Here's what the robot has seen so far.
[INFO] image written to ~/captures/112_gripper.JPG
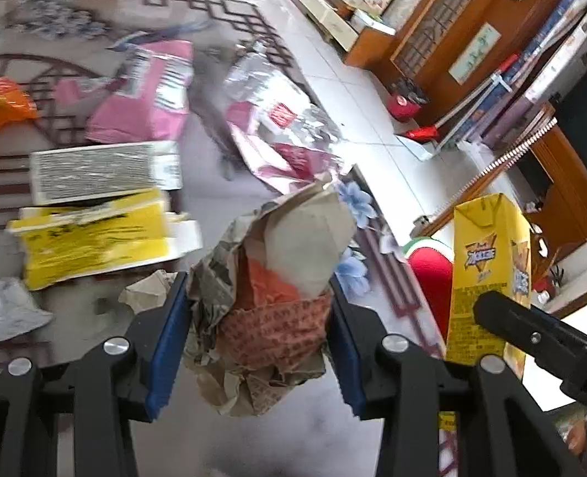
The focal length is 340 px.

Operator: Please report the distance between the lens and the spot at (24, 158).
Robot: Somewhere near 22.4 centimetres.
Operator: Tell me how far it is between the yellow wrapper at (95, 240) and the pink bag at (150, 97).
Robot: Roughly 13.0 centimetres.
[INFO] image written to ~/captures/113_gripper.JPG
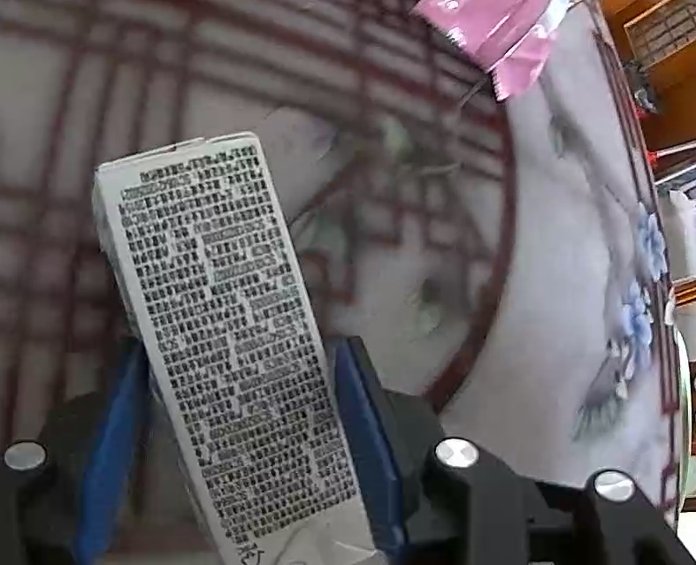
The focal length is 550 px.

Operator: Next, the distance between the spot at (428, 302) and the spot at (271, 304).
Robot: I get 12.7 centimetres.
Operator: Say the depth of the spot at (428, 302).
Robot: Looks like 24.0 centimetres.
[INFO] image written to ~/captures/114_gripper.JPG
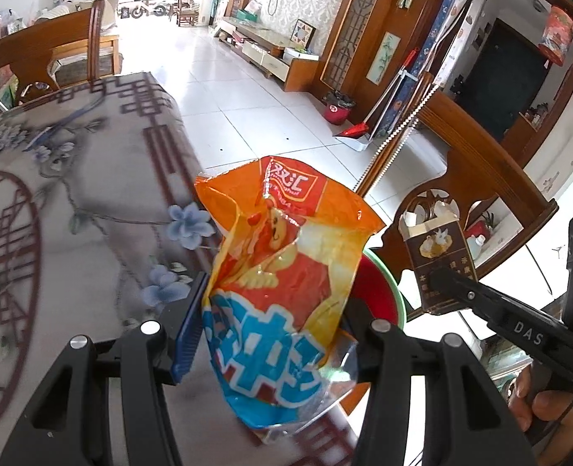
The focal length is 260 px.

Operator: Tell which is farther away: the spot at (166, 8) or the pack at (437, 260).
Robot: The spot at (166, 8).
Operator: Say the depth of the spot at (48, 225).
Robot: Depth: 21.3 centimetres.
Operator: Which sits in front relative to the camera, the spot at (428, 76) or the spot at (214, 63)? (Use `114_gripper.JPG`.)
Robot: It's the spot at (428, 76).
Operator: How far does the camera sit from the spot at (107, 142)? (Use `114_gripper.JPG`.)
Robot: I'd say 31.2 centimetres.
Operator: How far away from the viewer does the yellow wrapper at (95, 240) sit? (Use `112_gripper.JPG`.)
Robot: I'd estimate 19.8 centimetres.
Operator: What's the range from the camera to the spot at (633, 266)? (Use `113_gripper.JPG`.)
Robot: About 37.6 centimetres.
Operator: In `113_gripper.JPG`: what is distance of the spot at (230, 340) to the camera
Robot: That's 11.8 centimetres.
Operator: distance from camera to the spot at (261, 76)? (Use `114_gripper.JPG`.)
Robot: Estimated at 230.1 centimetres.
